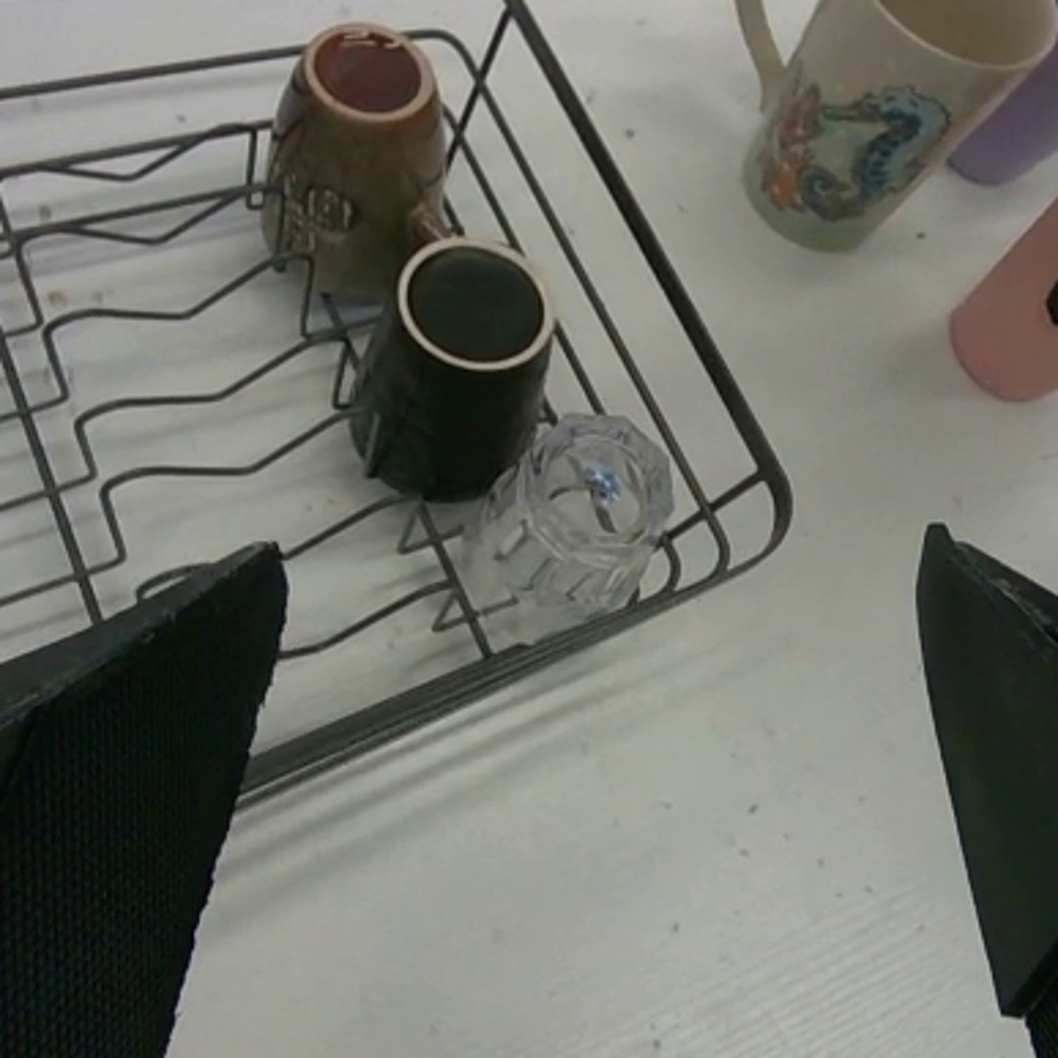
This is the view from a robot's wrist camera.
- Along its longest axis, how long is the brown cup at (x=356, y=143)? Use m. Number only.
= 0.099
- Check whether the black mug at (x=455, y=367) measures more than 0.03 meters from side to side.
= Yes
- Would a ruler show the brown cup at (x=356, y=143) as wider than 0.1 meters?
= No
